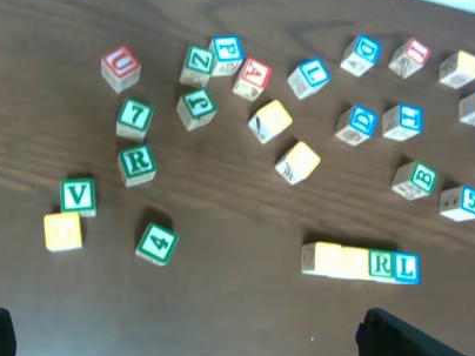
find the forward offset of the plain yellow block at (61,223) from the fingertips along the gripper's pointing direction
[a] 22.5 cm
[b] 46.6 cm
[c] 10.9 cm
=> [a]
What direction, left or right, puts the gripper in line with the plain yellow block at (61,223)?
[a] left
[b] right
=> [a]
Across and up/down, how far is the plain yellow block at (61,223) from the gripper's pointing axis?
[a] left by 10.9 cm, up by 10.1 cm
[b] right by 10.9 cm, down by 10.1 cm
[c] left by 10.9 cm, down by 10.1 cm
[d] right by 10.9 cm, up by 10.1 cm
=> [c]
